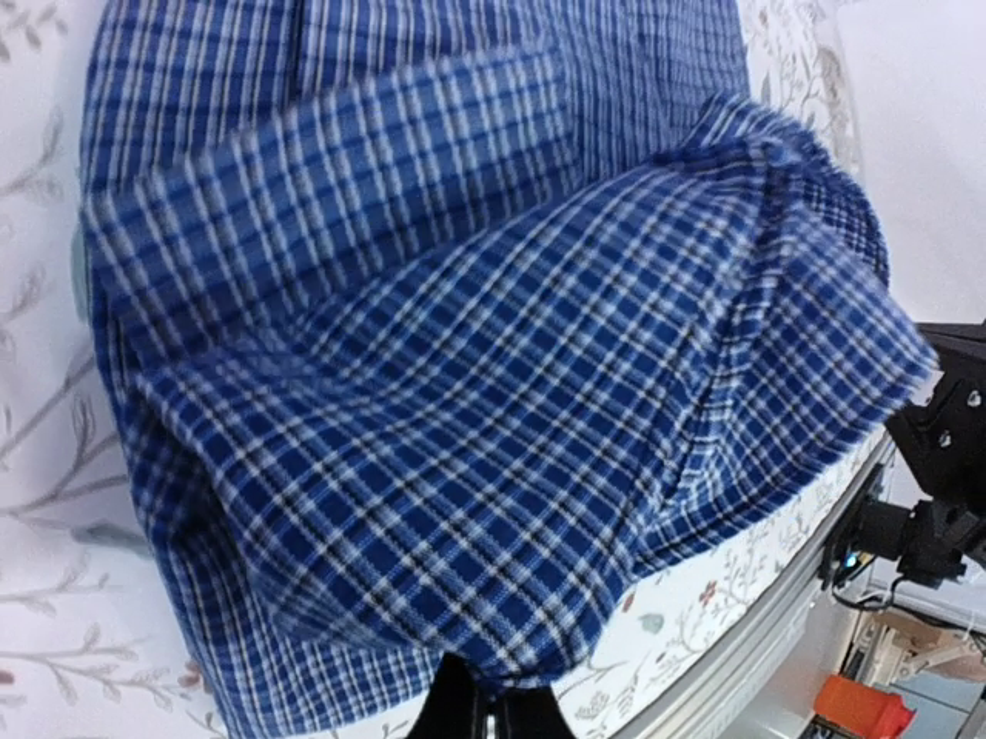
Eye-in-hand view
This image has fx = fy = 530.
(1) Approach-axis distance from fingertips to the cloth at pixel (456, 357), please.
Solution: 26 millimetres.
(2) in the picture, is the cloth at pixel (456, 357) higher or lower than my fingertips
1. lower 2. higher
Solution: 2.
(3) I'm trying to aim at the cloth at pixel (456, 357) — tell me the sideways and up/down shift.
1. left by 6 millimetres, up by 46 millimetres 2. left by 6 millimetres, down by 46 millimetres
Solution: 1.
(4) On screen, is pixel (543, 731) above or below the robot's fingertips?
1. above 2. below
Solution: 2.
